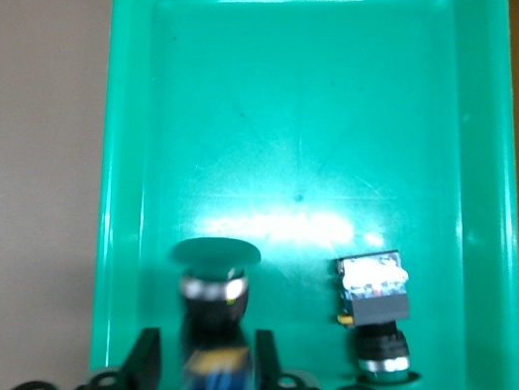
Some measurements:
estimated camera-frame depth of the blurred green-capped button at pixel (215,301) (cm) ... 16.5
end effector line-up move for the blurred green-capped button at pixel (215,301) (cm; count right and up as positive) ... +0.3, +2.2
